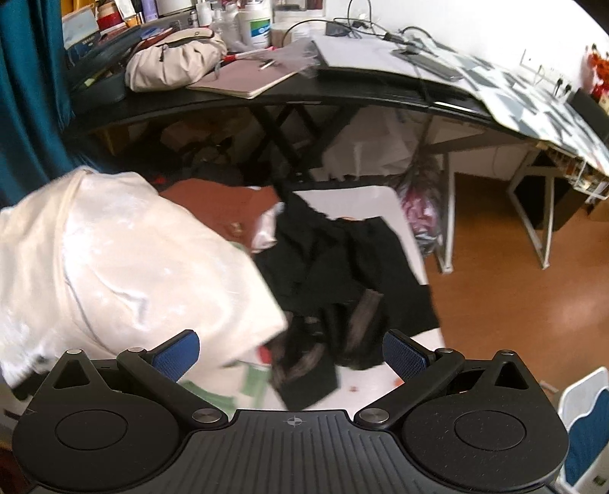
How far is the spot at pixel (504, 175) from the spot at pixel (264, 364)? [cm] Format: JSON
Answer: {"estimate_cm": 171.6}
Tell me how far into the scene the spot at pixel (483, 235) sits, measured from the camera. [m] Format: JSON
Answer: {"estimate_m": 1.176}
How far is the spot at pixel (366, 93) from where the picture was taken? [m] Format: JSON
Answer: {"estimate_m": 0.456}
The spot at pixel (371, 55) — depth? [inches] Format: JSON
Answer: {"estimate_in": 19.0}
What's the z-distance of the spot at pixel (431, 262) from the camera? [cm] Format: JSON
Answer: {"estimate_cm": 110.0}
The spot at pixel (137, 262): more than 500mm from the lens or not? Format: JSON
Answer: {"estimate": false}
